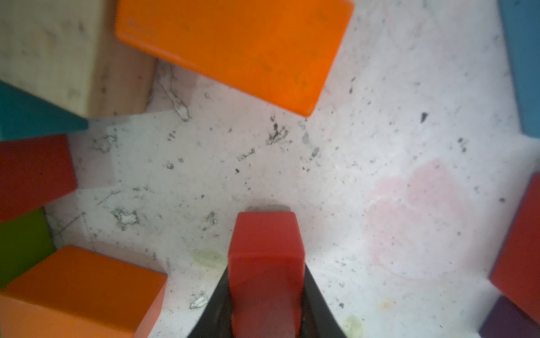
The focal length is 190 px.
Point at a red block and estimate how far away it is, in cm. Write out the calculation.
Position in the image: (267, 255)
Endpoints: (228, 275), (303, 275)
Span in the image = 303 − 228 = 75 px
Actual span ≈ 2.9 cm
Distance from the camera = focal length × actual span / span in the image = 190 × 2.9 / 75 = 7.3 cm
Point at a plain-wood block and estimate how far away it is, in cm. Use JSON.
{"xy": [64, 59], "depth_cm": 5.3}
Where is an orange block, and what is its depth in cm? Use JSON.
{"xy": [83, 295], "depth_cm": 8.9}
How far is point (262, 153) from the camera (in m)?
0.09
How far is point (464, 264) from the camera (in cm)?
10.2
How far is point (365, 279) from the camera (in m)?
0.11
